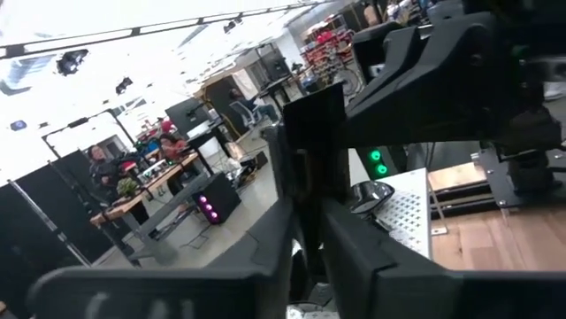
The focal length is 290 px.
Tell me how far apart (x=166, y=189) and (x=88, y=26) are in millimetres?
1980

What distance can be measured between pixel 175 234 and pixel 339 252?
3844mm

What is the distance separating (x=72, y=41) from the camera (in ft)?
9.376

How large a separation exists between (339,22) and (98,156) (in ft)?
14.607

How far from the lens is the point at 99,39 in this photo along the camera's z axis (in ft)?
10.090

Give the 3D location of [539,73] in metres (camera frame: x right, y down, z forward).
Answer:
(0.108, -0.038, 0.121)

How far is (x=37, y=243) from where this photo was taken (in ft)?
13.083

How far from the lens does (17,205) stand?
12.887ft

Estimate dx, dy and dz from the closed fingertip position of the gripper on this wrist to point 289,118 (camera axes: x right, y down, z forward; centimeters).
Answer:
(-0.8, -3.6, 0.4)

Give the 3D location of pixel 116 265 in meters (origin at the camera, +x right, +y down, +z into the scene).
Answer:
(-2.346, 1.433, 3.953)

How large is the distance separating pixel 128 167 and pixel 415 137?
3.831 metres

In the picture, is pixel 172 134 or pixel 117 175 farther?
pixel 172 134

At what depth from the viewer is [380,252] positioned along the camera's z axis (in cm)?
6.6

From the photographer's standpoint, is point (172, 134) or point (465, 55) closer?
point (465, 55)

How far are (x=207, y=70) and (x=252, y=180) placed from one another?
224.4 cm

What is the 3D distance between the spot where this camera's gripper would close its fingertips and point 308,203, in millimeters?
6

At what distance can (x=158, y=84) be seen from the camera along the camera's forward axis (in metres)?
4.647

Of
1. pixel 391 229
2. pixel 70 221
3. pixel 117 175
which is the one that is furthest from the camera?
pixel 70 221

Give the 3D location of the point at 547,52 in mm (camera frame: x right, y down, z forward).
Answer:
(109, -45, 118)

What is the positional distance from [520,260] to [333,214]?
49.2 centimetres

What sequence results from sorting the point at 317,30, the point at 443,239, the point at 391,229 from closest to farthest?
the point at 391,229 < the point at 443,239 < the point at 317,30

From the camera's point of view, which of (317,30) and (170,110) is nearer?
(170,110)

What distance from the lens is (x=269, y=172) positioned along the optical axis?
4364 millimetres

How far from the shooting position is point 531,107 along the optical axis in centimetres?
12.6

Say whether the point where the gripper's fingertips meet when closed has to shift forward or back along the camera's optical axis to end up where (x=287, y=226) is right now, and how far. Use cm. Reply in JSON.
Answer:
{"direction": "back", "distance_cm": 3.0}

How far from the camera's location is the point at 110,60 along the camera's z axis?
4.124 metres

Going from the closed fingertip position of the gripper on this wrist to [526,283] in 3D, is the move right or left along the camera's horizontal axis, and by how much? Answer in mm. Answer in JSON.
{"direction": "right", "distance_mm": 20}
